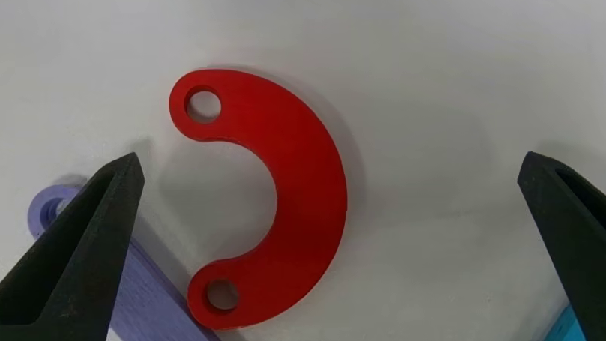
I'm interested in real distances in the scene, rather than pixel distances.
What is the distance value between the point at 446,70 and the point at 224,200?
2.83 inches

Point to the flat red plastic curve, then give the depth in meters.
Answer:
(311, 195), 0.129 meters

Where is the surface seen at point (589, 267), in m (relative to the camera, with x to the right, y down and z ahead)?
(0.054, 0.019, 0.091)

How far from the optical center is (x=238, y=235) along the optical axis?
0.439 feet

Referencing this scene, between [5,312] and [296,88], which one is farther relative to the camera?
[296,88]

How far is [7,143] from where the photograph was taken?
134mm

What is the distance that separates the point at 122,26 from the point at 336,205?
0.078 m

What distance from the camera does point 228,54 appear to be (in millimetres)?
136

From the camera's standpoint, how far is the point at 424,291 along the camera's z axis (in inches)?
5.28

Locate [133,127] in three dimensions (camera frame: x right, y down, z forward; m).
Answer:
(-0.047, -0.012, 0.135)

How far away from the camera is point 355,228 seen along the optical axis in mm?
135

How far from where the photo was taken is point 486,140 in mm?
136

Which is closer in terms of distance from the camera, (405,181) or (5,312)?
(5,312)

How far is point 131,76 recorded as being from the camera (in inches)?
5.33

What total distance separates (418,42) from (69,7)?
9.8 cm

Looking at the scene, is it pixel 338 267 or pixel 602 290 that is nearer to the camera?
pixel 602 290

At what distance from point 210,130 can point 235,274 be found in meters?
0.039

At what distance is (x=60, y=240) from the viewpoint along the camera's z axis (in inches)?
3.50
